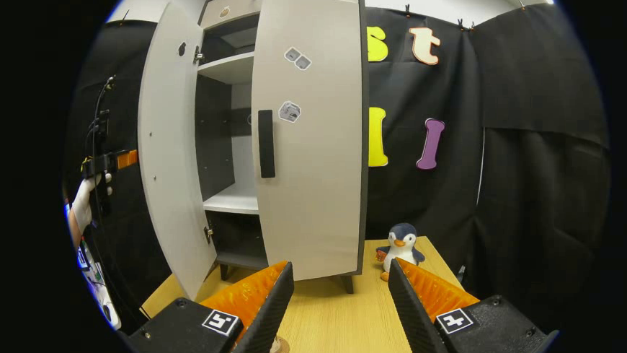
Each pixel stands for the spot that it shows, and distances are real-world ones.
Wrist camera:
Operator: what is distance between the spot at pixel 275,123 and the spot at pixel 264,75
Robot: 12.3 cm
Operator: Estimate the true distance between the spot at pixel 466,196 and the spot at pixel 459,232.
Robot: 26.5 cm
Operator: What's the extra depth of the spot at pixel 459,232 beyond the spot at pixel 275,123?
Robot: 67.4 cm
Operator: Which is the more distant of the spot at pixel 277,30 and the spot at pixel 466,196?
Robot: The spot at pixel 466,196
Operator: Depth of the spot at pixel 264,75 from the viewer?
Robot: 43.5 cm
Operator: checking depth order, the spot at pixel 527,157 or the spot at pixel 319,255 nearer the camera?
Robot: The spot at pixel 319,255
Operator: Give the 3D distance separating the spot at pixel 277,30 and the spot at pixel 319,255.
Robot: 62.6 cm
